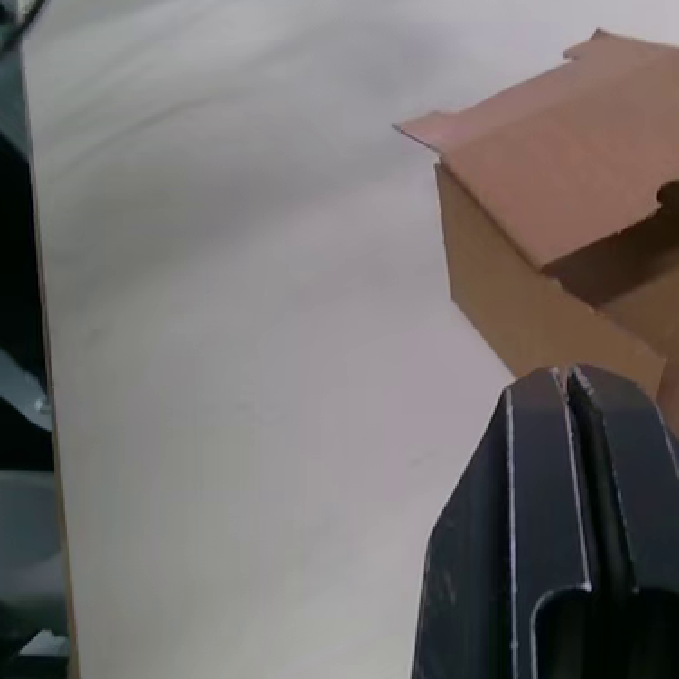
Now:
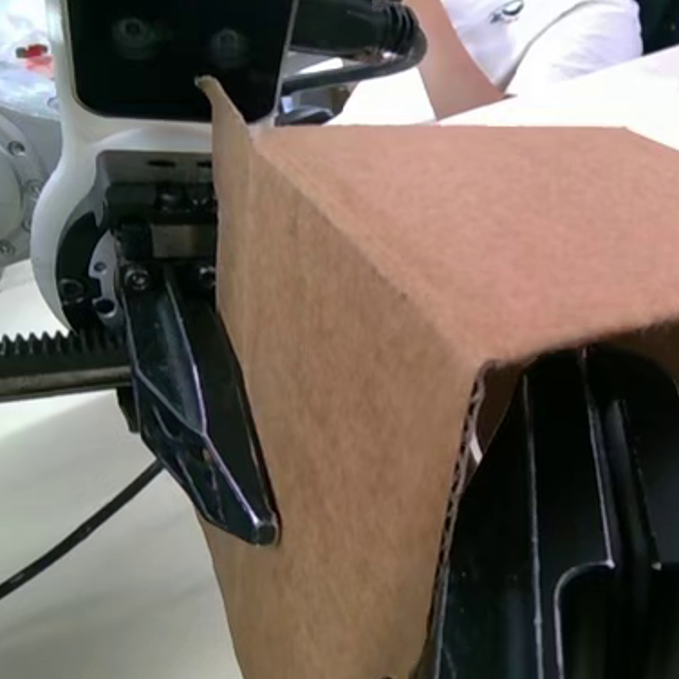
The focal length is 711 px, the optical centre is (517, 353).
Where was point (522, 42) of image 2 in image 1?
out of view
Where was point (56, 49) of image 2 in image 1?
out of view
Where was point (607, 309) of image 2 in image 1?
moved
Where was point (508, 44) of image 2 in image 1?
out of view
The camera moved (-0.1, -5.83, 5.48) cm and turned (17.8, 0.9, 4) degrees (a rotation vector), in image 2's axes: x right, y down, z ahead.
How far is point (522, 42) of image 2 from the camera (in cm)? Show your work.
In image 1: out of view, so can't triangulate
Depth ≈ 96.3 cm
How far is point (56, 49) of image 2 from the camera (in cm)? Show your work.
In image 1: out of view, so can't triangulate
Depth ≈ 12.8 cm
